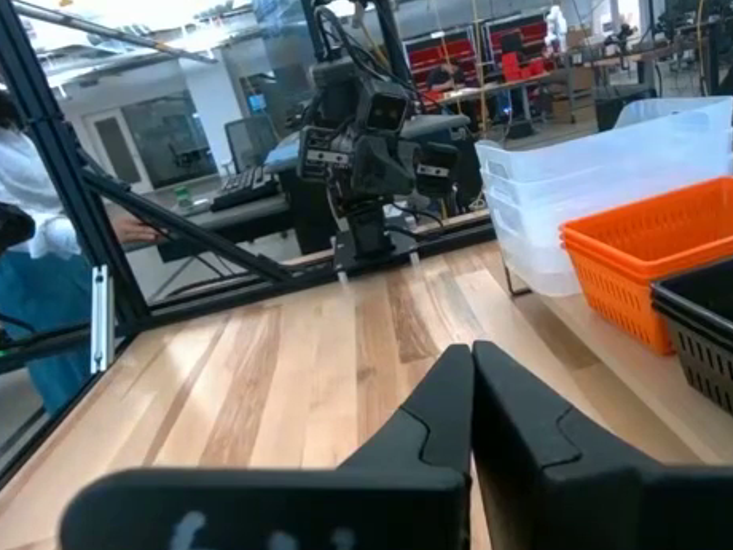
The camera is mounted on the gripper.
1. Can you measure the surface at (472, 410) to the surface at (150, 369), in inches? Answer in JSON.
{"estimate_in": 23.3}
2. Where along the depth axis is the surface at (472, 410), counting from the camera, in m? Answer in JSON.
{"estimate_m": 0.075}
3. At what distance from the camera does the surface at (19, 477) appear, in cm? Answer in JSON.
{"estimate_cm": 46.8}
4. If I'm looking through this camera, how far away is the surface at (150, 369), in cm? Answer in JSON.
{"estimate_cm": 60.1}
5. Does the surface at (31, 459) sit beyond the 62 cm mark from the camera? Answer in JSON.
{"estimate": false}
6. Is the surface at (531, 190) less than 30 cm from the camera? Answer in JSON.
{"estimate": false}
